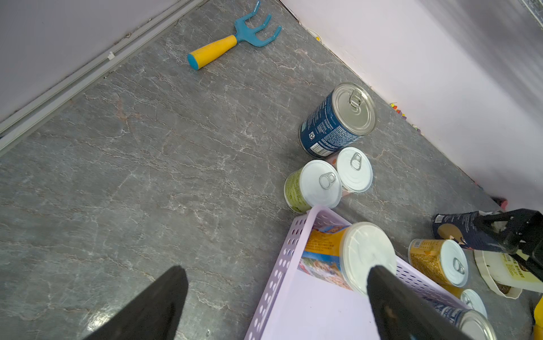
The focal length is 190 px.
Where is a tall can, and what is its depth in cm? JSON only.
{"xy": [344, 118], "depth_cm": 28.1}
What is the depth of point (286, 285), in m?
0.218
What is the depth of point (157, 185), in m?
0.270
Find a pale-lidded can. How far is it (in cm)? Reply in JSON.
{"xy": [312, 188], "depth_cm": 28.7}
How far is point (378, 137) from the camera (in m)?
0.460
